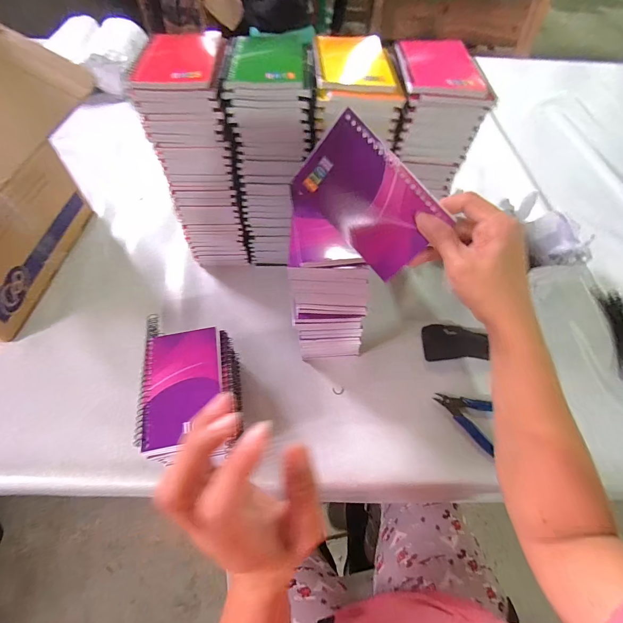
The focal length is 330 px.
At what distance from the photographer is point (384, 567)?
49.4 cm

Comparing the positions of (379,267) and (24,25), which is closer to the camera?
(379,267)

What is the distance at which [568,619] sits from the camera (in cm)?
23.8

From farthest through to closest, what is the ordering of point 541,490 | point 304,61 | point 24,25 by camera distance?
point 24,25 → point 304,61 → point 541,490

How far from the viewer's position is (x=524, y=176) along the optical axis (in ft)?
2.235

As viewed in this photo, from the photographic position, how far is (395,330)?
1.686 ft

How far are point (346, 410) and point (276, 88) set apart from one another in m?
0.388

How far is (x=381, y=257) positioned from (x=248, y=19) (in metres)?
1.867

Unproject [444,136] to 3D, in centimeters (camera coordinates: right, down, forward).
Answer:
(15.6, -20.6, 38.7)

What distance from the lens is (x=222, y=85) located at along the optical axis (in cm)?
34.0

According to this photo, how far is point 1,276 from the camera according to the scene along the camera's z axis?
441 mm

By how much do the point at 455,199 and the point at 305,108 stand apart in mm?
200

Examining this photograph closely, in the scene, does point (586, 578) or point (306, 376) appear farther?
point (306, 376)

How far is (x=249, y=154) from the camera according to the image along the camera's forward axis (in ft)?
1.328

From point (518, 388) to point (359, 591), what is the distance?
43.8 centimetres

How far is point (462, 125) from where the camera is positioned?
37.5 centimetres

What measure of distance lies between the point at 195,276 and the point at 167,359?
0.211 m

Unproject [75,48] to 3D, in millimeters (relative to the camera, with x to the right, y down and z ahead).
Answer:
(-545, -608, 758)

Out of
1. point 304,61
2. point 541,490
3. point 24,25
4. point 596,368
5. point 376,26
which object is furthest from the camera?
point 376,26

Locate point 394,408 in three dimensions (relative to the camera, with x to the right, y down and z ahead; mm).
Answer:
(111, 130, 442)

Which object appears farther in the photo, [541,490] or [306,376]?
[306,376]

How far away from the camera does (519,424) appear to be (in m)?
0.280

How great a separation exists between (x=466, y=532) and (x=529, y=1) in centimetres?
255.9
